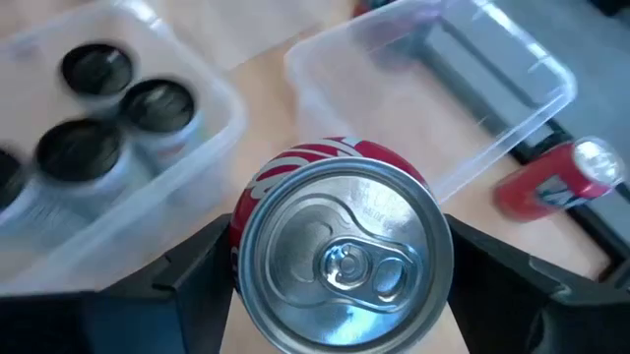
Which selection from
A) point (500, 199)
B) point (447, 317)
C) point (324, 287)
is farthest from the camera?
point (500, 199)

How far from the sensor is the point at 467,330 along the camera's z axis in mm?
90

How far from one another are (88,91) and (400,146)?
35.6 centimetres

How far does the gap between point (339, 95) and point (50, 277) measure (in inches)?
15.05

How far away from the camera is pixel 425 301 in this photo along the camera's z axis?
3.38 inches

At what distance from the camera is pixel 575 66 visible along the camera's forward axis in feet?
5.972

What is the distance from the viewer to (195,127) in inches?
9.55

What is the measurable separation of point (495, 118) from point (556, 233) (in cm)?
18.2

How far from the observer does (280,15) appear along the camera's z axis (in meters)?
0.521

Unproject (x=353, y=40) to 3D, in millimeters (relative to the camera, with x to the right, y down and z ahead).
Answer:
(42, -140, 328)

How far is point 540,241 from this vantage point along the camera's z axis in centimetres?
41.2

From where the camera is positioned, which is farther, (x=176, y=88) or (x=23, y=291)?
(x=176, y=88)

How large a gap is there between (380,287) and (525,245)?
1.359 ft

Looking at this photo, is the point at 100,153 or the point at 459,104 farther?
the point at 459,104

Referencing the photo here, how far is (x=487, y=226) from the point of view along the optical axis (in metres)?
0.410

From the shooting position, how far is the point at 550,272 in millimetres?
68

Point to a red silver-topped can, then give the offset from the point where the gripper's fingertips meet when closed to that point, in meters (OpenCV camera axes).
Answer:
[340,251], offset (-0.003, 0.001, -0.025)

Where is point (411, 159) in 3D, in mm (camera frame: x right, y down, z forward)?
(136, -23, 438)
